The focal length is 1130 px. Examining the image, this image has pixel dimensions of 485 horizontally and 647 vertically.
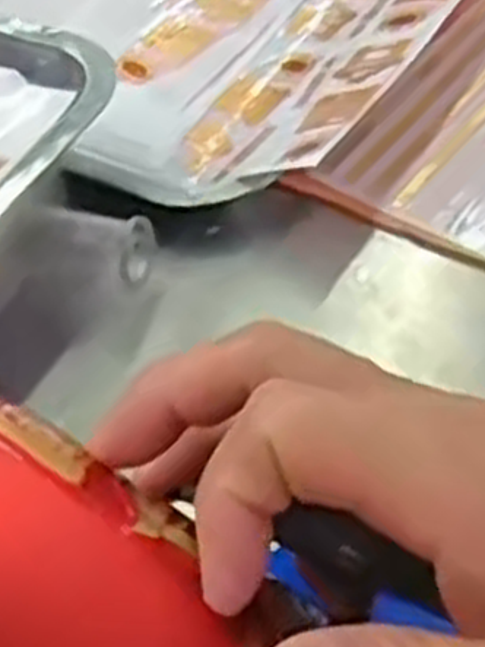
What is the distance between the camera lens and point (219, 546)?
23.0cm

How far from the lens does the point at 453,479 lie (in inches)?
8.77

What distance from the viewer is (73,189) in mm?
474

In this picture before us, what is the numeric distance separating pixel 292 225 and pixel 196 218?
40mm

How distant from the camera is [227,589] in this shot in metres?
0.232

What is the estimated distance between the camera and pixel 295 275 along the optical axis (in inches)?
17.71

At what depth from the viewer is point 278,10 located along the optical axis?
1.753 ft

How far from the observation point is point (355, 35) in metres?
0.501

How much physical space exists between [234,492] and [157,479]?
4.8 centimetres

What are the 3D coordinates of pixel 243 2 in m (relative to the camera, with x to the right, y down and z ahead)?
(0.001, -0.157, 0.541)

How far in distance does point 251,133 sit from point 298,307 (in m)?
0.086

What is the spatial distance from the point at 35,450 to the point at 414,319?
8.11 inches

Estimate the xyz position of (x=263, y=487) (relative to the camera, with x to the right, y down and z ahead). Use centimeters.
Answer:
(0.4, 3.1, 22.8)

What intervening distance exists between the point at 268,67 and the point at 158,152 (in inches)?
2.77

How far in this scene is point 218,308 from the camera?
1.475ft

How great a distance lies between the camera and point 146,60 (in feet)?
1.724

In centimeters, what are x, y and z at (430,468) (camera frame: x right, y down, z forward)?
(3.5, 2.7, 22.3)
